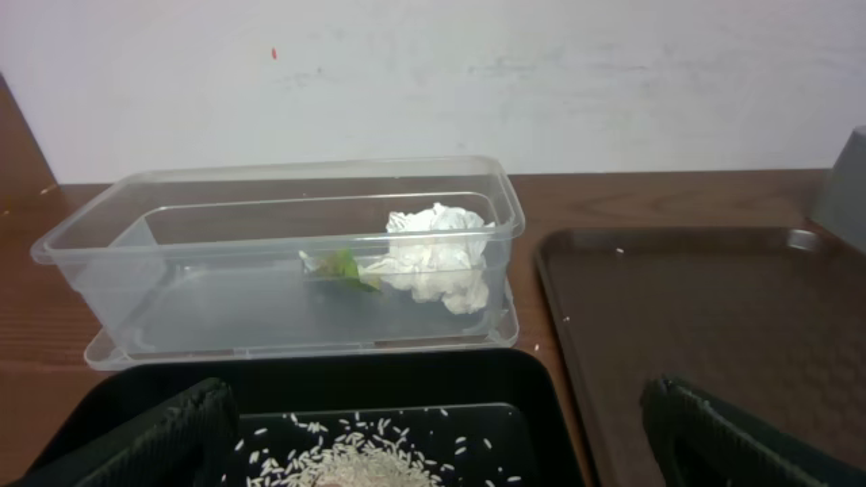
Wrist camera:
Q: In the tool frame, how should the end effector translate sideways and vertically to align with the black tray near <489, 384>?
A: Move the gripper 3.4 cm right and 13.2 cm down.
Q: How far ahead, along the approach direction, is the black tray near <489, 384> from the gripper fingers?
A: Something like 14.3 cm.
